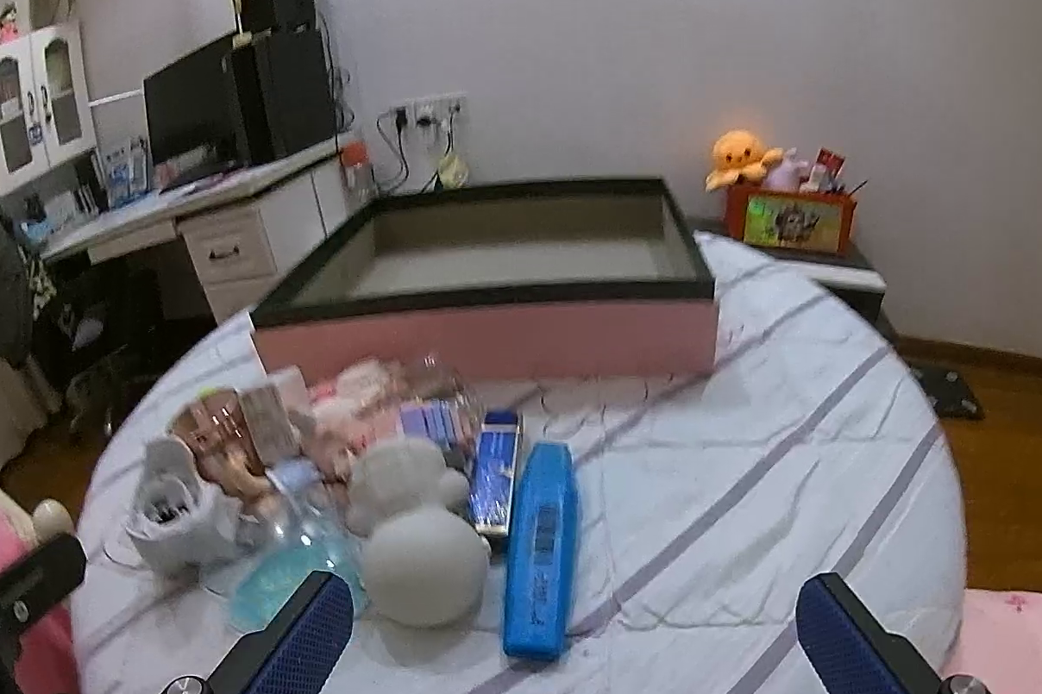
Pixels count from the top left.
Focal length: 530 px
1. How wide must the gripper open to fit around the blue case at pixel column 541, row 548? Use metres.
Approximately 0.027 metres.
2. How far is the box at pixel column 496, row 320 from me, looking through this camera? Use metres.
Roughly 0.282 metres.
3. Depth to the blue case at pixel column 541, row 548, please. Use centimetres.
I'd say 19.7 centimetres.
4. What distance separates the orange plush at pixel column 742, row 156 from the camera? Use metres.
Maybe 1.138 metres.
